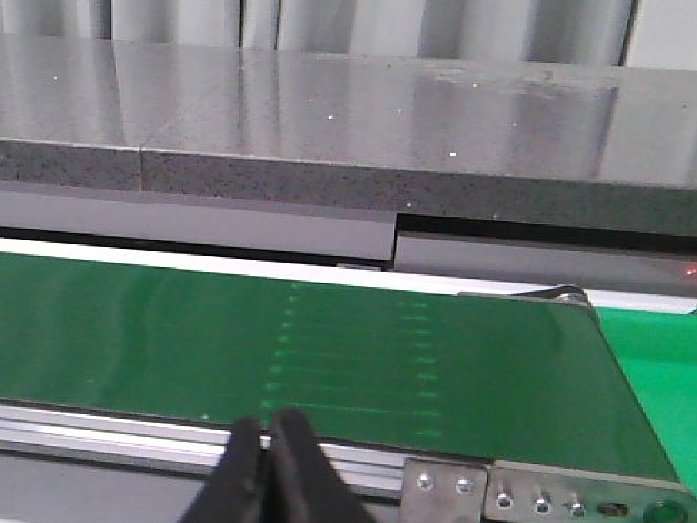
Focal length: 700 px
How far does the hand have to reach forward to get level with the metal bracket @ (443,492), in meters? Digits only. 0.147
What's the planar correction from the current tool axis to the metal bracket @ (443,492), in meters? 0.071 right, 0.117 down
